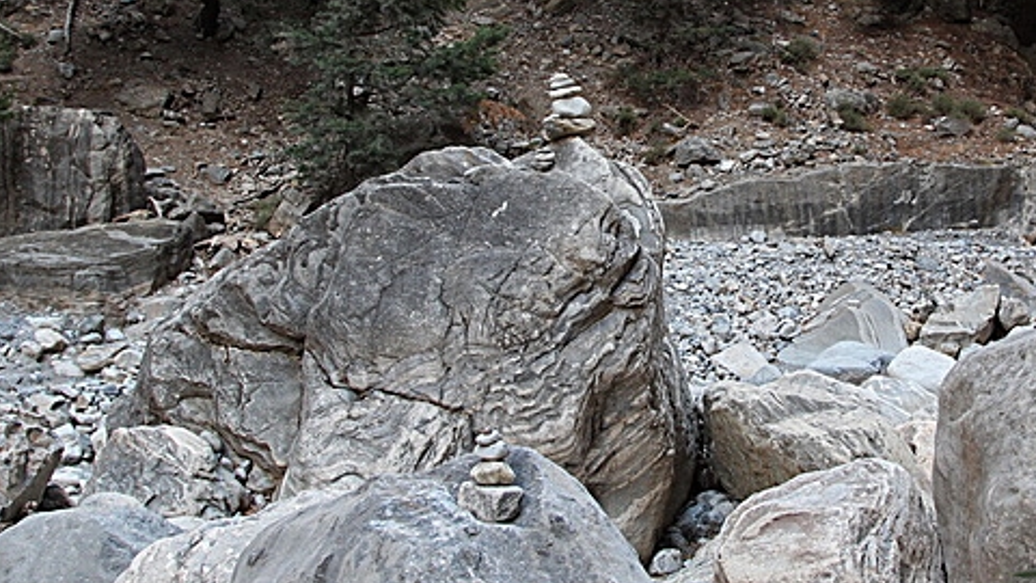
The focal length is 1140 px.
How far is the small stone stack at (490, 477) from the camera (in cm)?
297.2
